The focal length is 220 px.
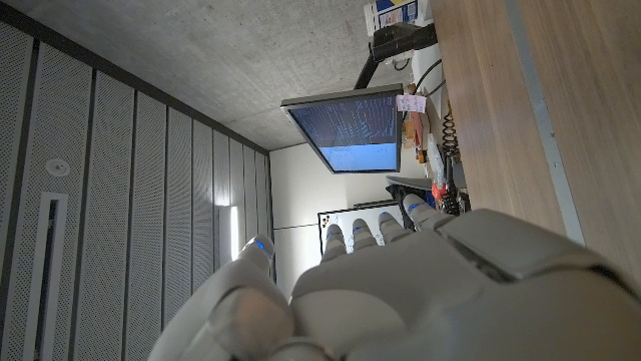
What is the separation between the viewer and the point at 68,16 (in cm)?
102.2

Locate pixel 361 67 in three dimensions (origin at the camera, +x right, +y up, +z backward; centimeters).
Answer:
(26.6, 76.8, -149.8)

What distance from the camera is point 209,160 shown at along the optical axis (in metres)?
1.865

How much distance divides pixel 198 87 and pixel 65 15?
24.54 inches

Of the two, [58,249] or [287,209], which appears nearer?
[58,249]

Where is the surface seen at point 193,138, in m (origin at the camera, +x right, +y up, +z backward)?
(-1.006, 0.382, -1.748)

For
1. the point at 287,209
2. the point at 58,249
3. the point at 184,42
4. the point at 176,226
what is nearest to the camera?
the point at 58,249

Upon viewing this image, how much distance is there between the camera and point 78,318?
102.9cm

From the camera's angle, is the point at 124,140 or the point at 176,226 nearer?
the point at 124,140

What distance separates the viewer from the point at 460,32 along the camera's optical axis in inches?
15.09

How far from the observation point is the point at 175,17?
106.1 cm

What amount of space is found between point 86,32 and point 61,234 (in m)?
0.907

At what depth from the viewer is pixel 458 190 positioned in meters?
0.675

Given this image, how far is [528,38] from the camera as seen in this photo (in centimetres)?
21.8

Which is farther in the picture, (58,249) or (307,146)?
(307,146)

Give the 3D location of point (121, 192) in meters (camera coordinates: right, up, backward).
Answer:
(-1.131, -0.002, -1.256)

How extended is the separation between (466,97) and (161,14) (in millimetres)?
1344

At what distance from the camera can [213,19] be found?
1.086 meters

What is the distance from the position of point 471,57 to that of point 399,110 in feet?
1.012

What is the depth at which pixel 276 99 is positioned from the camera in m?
1.763

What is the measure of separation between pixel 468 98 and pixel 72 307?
1653 mm

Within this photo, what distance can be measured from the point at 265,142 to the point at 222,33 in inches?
54.36

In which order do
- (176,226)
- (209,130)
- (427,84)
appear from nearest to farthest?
(427,84)
(176,226)
(209,130)
